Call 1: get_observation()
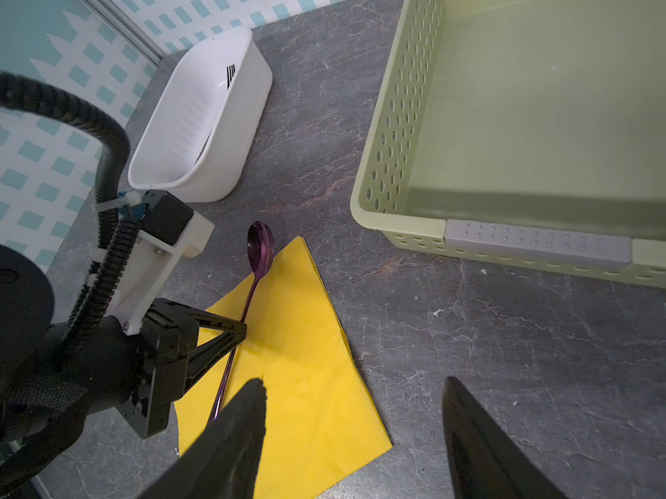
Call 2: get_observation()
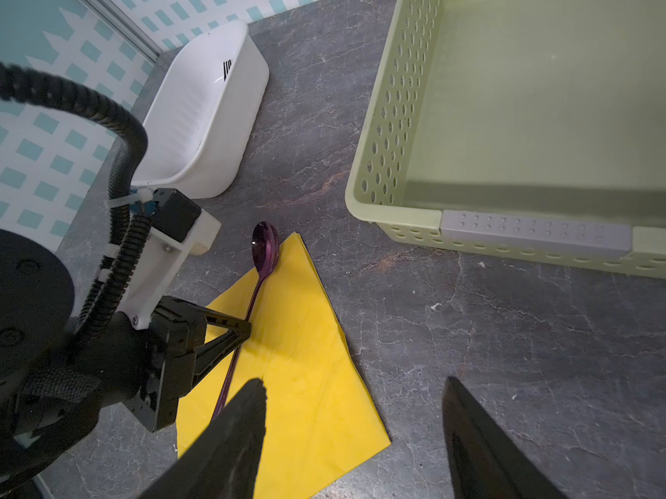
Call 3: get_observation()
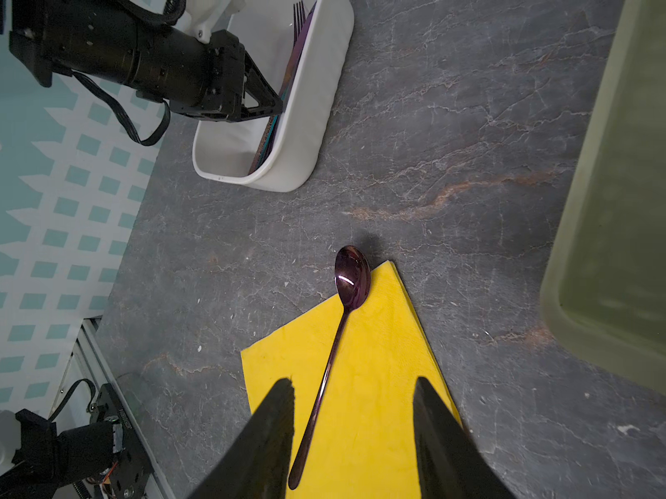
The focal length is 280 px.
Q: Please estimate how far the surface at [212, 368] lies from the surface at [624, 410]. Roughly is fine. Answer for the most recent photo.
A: 38 centimetres
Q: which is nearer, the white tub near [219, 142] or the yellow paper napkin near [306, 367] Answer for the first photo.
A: The yellow paper napkin
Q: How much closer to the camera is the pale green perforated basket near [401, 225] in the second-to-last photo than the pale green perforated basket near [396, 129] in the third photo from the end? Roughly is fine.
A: 6 centimetres
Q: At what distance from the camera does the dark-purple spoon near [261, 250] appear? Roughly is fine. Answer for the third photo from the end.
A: 30 centimetres
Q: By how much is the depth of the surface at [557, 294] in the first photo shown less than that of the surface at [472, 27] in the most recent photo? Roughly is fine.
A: 4 centimetres
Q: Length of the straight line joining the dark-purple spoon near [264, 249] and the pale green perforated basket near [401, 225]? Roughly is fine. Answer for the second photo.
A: 18 centimetres
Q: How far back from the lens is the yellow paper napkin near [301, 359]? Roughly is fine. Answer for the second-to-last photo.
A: 26 centimetres
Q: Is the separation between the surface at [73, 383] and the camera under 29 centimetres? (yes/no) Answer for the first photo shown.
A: Yes
